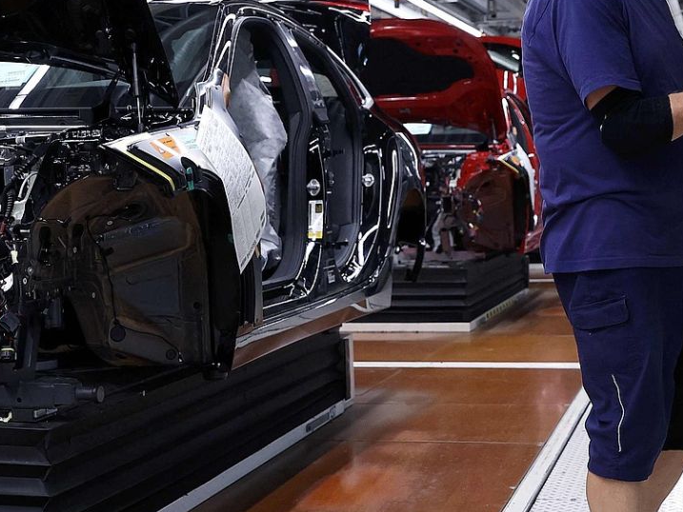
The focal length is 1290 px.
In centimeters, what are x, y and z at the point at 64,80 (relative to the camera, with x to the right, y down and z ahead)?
(-86, -54, 392)

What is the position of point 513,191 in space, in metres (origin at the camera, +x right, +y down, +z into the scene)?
(1.22, -0.46, 9.29)

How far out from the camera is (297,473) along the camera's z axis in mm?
4493

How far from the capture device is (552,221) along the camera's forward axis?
2.68 meters

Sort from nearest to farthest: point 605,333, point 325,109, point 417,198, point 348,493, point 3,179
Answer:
1. point 605,333
2. point 3,179
3. point 348,493
4. point 325,109
5. point 417,198

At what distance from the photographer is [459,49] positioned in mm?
8244

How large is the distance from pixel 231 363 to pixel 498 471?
1.21 metres

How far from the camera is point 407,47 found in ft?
27.5

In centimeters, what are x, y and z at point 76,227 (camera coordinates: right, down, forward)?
(-69, -7, 332)

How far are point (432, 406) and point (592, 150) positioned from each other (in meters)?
3.22

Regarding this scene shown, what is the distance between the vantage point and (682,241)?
2605 mm

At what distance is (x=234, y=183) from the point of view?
3662 mm

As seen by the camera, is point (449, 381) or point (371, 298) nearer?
point (371, 298)

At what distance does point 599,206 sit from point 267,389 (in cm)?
229

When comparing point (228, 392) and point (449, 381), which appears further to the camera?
point (449, 381)

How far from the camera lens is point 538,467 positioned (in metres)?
4.46

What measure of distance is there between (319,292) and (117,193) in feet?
5.04

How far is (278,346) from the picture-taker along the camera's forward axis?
14.3 ft

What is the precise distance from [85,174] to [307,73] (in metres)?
1.94

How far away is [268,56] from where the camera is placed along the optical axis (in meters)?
5.08

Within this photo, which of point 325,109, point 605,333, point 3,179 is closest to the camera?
point 605,333

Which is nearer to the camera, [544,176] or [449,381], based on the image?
[544,176]

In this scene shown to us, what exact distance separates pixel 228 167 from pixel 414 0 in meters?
12.6
